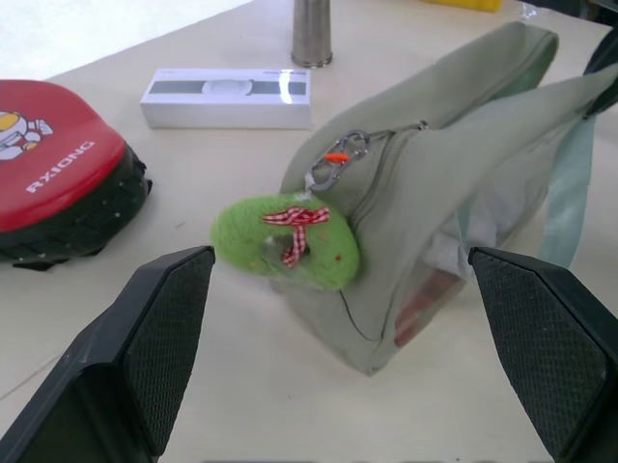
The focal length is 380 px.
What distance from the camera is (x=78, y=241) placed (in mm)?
281

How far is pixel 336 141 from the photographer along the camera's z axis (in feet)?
0.622

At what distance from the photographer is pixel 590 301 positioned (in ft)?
0.223

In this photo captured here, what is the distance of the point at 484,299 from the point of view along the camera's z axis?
0.096m

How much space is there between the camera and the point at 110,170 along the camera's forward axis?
288 mm

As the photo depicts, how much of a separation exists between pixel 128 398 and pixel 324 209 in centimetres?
13.2

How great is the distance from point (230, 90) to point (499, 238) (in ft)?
1.058

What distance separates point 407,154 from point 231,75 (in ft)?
1.114

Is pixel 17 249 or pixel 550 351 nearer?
pixel 550 351

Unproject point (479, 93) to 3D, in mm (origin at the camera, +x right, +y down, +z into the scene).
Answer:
(97, -81, 217)

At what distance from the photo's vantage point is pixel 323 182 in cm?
18.6

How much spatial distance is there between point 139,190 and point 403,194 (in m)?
0.229

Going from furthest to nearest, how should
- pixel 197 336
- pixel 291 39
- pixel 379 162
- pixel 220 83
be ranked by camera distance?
pixel 291 39
pixel 220 83
pixel 379 162
pixel 197 336

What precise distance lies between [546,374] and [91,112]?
385mm

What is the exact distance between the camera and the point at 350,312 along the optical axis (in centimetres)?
21.7

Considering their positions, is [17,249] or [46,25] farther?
[46,25]

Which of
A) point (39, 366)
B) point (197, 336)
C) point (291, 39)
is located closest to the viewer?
point (197, 336)

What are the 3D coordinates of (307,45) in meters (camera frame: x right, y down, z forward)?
(-0.003, -0.253, 0.509)

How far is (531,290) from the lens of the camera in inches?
2.99

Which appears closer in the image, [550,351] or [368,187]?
[550,351]

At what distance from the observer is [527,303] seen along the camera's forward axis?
77 millimetres

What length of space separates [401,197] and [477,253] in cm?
8.0

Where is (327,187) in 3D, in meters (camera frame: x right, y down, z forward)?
(0.009, -0.023, 0.186)
